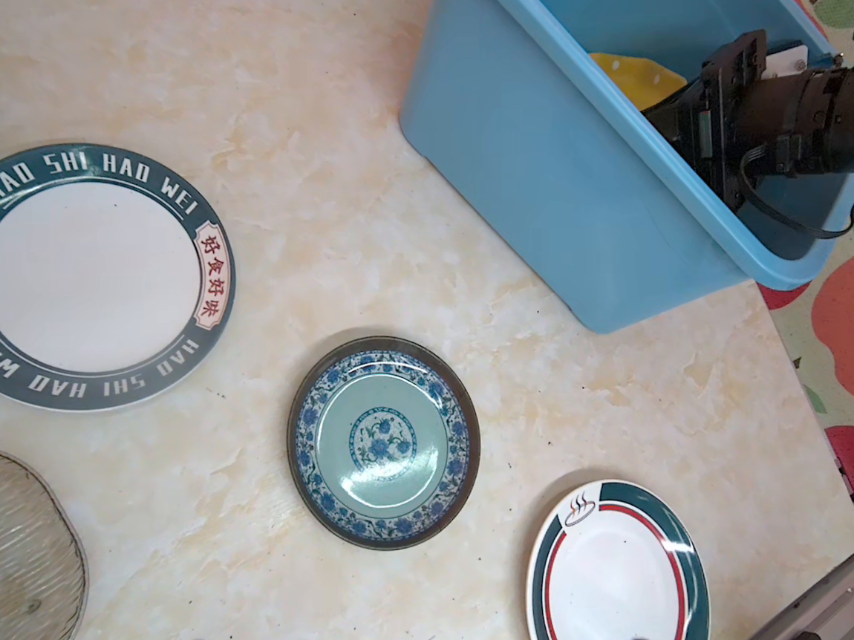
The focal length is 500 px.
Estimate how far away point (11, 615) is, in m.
0.296
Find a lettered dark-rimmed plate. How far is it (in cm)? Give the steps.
Pixel: (80, 275)
Endpoints: (78, 144), (78, 410)
Apparent span = 410 − 144 = 266 px
Physical span ≈ 17.9 cm
Distance from the camera = focal length × physical span / apparent span = 500 × 17.9 / 266 = 33.6 cm
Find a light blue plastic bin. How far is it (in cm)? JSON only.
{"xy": [526, 126], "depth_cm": 36.2}
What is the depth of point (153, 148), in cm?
38.8
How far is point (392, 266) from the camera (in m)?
0.432
